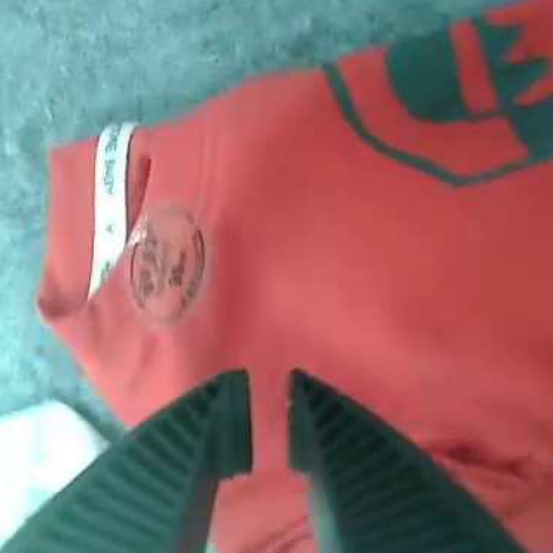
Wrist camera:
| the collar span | 53mm. |
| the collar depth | 199mm. |
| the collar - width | 25mm. |
